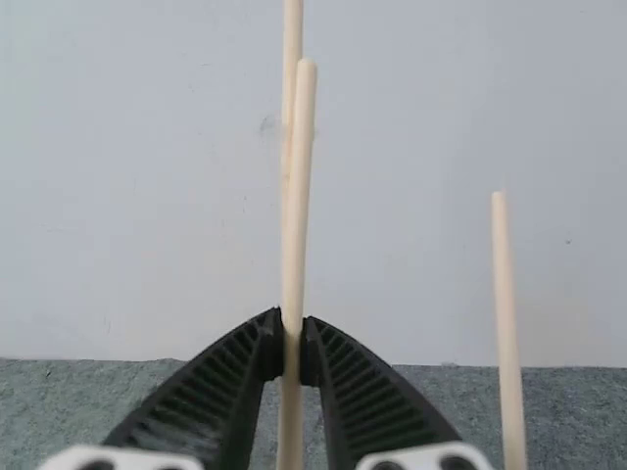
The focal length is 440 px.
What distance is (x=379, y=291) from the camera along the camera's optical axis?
1.315ft

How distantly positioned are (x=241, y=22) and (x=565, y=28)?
213 millimetres

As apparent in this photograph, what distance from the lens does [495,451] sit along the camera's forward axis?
1.090ft

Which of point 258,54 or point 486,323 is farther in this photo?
point 486,323

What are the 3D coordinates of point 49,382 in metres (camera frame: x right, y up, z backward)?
(-0.306, -0.164, -0.495)

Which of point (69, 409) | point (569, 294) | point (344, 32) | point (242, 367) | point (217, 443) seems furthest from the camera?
point (69, 409)

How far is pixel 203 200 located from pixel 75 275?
17.6cm

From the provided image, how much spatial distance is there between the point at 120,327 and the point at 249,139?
10.64 inches

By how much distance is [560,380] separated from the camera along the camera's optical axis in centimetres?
37.8

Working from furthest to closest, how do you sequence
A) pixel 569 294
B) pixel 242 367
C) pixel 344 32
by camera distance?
pixel 569 294
pixel 344 32
pixel 242 367

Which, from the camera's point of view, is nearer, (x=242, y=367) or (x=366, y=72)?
(x=242, y=367)

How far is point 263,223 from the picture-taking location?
0.386 meters

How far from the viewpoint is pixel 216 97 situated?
0.338 meters

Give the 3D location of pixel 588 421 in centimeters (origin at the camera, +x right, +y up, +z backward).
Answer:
(20.4, -14.3, -34.0)

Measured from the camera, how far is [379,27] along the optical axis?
11.68 inches

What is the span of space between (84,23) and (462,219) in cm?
32.2

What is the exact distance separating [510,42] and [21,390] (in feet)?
1.908

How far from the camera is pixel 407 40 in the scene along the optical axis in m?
0.298

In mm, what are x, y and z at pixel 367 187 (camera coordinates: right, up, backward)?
(36, 39, -354)

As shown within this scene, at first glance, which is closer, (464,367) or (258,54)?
(258,54)

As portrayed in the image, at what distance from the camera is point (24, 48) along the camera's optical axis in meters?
0.341

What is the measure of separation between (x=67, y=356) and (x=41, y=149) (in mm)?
261

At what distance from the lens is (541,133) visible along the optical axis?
0.313 meters
